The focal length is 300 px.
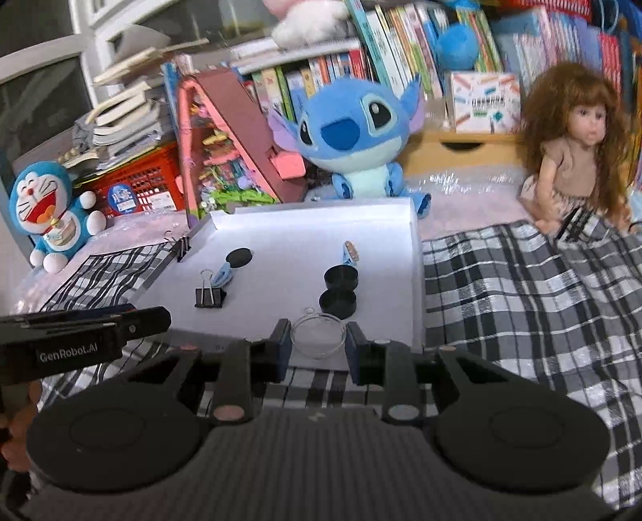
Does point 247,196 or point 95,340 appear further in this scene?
point 247,196

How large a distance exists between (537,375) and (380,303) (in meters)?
0.15

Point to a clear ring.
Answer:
(319, 337)

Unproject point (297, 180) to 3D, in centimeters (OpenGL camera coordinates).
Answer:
(-3.1, 11.5, -45.4)

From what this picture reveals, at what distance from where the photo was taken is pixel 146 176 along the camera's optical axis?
51.1cm

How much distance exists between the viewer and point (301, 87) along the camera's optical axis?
45.0 cm

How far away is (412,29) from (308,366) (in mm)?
494

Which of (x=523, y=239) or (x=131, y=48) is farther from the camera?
(x=131, y=48)

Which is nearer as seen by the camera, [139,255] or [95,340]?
[95,340]

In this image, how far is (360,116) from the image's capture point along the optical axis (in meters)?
0.30

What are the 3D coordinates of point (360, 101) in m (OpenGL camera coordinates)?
(0.049, 0.173, -0.304)

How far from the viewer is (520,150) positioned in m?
0.37

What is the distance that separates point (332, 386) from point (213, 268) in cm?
21.8

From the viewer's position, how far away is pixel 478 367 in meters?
0.07

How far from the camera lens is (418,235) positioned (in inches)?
11.51

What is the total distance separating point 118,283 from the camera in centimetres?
35.7

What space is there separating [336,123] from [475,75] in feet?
0.80

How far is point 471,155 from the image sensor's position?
399 millimetres
